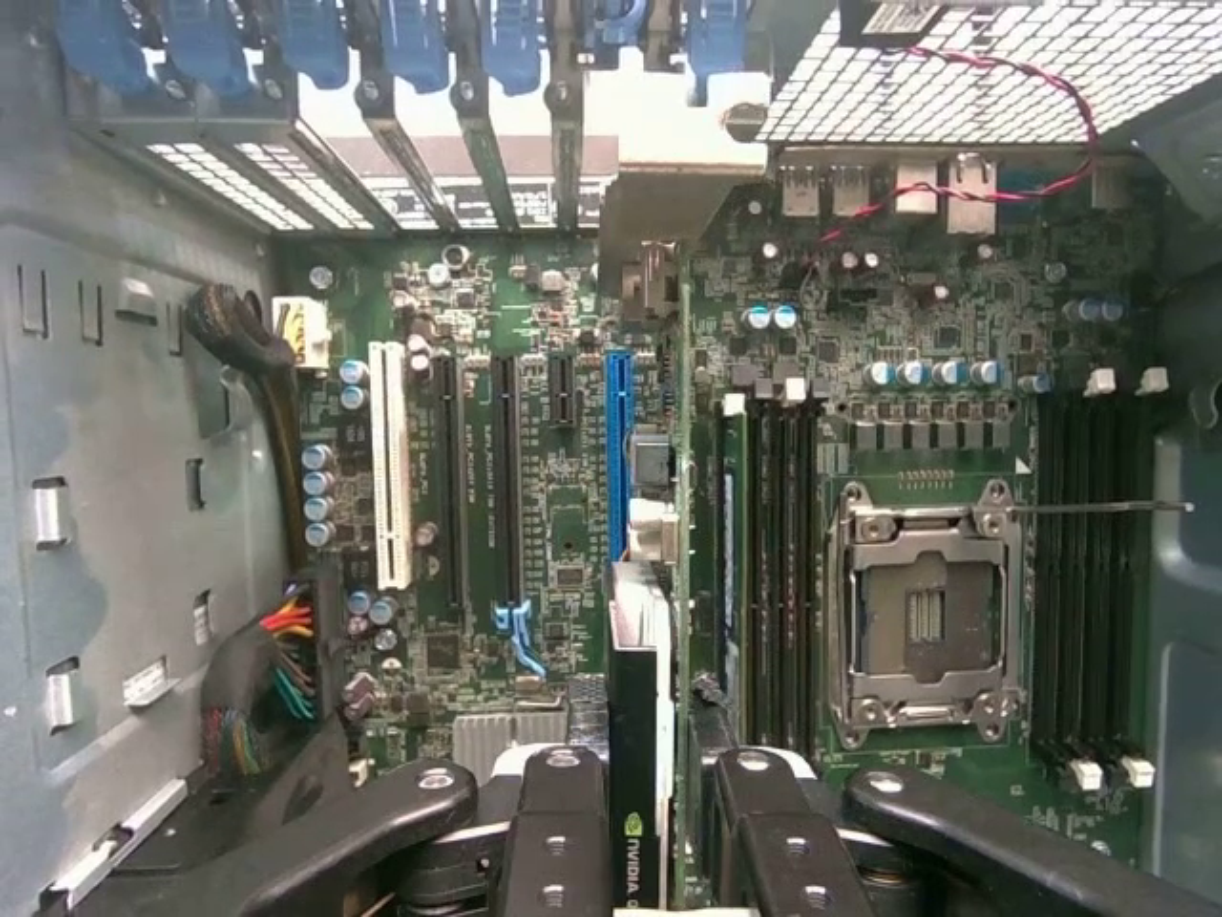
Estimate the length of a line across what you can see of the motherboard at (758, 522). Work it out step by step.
True size ≈ 31.2 cm
Edges: (309, 525), (1145, 521)
Apparent size = √((1145 - 309)² + (525 - 521)²) = 836 px
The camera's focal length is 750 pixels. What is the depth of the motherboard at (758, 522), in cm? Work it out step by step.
Distance from the camera = focal length × true size / apparent size = 750 × 31.2 / 836 = 28.0 cm
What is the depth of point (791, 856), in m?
0.08
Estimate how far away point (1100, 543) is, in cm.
28.2
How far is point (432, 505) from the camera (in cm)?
27.4
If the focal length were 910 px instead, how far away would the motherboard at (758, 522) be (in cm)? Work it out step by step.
Distance from the camera = focal length × true size / apparent size = 910 × 31.2 / 836 = 34.0 cm
